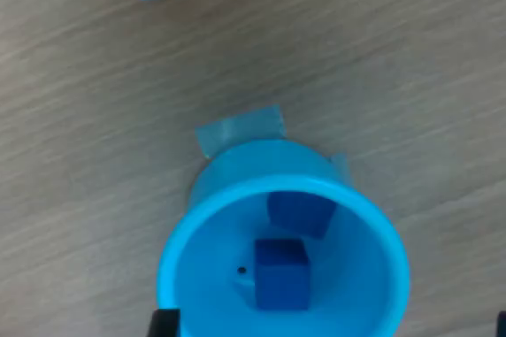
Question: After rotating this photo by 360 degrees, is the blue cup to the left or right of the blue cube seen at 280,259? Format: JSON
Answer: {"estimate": "right"}

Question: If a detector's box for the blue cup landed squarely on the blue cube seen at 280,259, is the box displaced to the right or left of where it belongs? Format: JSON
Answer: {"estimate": "left"}

